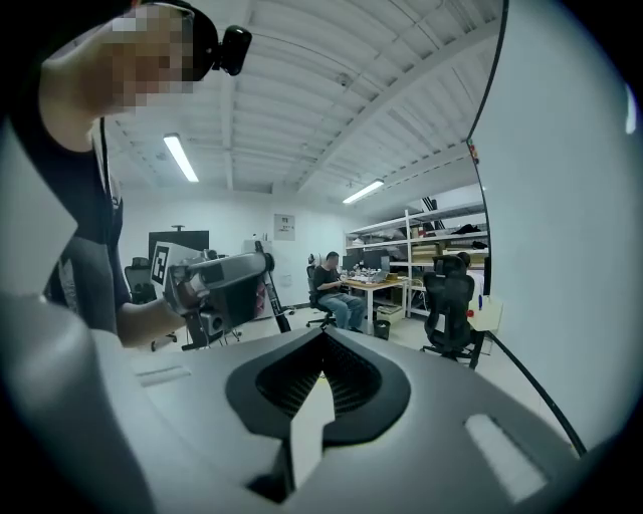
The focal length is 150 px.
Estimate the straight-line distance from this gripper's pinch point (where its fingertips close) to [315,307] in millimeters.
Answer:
2196

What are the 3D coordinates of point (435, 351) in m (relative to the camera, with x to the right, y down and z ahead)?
(1.201, 1.033, 1.262)

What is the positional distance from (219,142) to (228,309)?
2682mm

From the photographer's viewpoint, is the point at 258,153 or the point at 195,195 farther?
the point at 195,195

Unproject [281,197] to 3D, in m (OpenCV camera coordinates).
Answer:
(-0.945, -1.320, 3.191)

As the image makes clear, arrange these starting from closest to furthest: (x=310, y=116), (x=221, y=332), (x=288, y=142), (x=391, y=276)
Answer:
(x=221, y=332) → (x=310, y=116) → (x=288, y=142) → (x=391, y=276)

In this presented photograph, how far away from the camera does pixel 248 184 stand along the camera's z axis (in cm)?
302.0

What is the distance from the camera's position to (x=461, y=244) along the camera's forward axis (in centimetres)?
184.4

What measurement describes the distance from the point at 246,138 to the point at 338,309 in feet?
8.782

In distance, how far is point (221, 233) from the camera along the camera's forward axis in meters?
2.748

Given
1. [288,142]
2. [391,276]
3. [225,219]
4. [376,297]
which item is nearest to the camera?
[288,142]

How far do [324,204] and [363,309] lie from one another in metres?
2.739

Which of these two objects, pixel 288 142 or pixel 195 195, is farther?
pixel 195 195

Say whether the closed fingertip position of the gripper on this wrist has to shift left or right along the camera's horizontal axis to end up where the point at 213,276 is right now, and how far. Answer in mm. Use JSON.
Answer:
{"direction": "left", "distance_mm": 119}

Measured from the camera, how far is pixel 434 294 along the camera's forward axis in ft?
3.903

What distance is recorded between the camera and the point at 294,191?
3340 mm

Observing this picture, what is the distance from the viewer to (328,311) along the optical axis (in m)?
2.090

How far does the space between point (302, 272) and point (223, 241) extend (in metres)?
1.820

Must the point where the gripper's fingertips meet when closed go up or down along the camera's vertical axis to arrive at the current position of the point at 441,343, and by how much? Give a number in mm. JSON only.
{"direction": "down", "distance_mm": 714}

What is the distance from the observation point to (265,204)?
316.8 cm

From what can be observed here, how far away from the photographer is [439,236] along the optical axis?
6.516ft

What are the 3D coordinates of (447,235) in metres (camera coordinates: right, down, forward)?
(1.798, -0.307, 1.850)

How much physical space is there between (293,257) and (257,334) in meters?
1.728

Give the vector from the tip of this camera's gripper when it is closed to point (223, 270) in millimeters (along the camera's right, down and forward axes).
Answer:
(-106, -37, 45)

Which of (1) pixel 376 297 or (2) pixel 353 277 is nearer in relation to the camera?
(2) pixel 353 277

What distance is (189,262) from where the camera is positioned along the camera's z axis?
162mm

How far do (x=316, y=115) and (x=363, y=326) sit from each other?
305.3 centimetres
